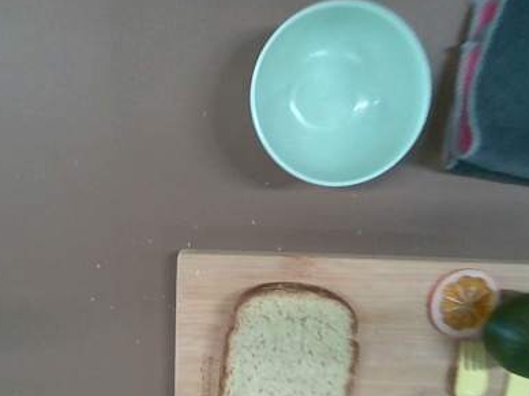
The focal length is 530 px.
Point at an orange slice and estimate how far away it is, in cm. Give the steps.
Position in the image: (462, 298)
Endpoints: (443, 333), (479, 271)
Size in the image = √((479 − 443)² + (333 − 271)²) = 72 px
Actual size ≈ 5.8 cm
Depth = focal length × actual size / size in the image = 530 × 5.8 / 72 = 42.7 cm
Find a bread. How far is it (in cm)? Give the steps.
Position in the image: (291, 355)
Endpoints: (224, 358), (350, 379)
Size in the image = √((350 − 224)² + (379 − 358)²) = 128 px
Actual size ≈ 10.4 cm
Depth = focal length × actual size / size in the image = 530 × 10.4 / 128 = 43.1 cm
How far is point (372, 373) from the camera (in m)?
0.444
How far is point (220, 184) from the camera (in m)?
0.415
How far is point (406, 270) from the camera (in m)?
0.421
